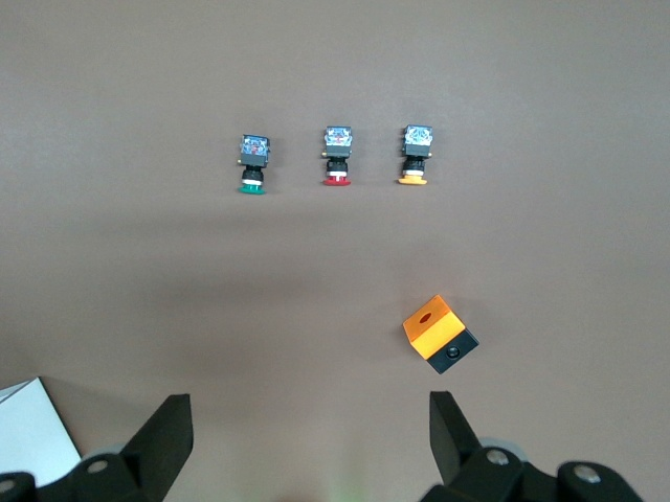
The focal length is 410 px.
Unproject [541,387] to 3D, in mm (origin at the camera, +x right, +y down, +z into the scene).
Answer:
(328, 217, 646)

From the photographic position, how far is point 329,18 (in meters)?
0.531

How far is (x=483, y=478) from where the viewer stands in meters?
0.097

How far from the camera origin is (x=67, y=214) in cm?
59.0

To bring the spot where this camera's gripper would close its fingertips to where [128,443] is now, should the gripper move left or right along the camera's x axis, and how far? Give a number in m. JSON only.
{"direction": "left", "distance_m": 0.050}

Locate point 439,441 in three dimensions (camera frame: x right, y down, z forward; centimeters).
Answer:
(3.5, 6.6, 14.1)

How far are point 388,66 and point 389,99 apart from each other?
4.3 centimetres

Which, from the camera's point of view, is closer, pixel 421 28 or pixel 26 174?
pixel 421 28

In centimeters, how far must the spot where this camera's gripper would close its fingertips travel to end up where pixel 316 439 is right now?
56.7

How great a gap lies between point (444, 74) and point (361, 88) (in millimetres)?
113

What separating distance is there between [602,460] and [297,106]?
0.754 metres

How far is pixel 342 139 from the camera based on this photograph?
0.539 meters

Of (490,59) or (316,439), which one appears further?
(316,439)

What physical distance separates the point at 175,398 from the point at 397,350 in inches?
20.04

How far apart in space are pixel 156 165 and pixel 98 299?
229 mm

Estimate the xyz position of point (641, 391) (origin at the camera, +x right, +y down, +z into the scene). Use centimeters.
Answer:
(48.9, 22.4, 64.6)

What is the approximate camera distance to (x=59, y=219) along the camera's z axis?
1.942 ft

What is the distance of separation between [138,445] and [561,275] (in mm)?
630

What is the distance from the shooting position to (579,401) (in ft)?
2.136

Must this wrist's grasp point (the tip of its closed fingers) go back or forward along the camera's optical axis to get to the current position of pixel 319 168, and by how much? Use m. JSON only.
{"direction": "forward", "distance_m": 0.411}

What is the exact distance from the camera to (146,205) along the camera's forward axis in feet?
1.926

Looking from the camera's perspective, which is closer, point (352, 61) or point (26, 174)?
point (352, 61)

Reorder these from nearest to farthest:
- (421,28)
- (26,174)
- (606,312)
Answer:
(421,28) < (26,174) < (606,312)

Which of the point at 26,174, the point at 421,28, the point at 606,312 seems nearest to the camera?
the point at 421,28

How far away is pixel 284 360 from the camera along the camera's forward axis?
64.0 centimetres

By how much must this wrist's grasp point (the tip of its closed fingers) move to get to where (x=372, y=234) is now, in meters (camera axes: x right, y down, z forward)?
(0.061, -0.086, 0.431)

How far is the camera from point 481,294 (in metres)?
0.613
